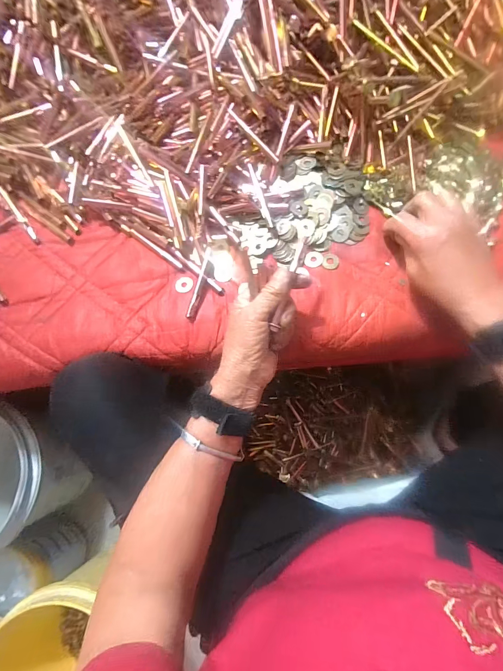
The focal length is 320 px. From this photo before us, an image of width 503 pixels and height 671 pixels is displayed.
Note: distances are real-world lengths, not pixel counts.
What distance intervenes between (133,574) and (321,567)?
0.170 m

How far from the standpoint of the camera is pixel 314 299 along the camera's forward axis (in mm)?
390

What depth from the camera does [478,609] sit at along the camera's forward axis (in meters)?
0.212

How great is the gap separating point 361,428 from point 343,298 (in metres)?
0.362

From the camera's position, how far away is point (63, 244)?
0.437 meters

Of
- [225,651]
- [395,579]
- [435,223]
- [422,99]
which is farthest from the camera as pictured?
[422,99]

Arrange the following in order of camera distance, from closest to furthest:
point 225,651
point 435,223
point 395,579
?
point 225,651 → point 395,579 → point 435,223

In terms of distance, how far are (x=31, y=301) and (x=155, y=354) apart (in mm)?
182

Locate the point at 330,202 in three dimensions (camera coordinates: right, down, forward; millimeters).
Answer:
(96, -162, 396)

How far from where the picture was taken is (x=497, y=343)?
0.961 feet

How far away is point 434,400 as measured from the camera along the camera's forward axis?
2.299 ft

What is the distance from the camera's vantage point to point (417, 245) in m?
0.321

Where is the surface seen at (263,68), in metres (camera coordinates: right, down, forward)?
(0.015, -0.341, 0.414)

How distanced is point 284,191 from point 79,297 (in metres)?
0.298

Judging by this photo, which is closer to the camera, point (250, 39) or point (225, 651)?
point (225, 651)

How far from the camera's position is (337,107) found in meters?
0.433

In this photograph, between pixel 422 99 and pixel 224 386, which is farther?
pixel 422 99

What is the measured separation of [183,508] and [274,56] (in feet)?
1.758

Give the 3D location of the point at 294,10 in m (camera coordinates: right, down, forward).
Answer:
(0.053, -0.401, 0.399)

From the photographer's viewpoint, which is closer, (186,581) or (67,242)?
(186,581)

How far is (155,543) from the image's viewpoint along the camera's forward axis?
282 mm

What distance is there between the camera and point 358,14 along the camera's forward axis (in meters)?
0.415

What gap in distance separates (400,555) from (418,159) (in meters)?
0.444
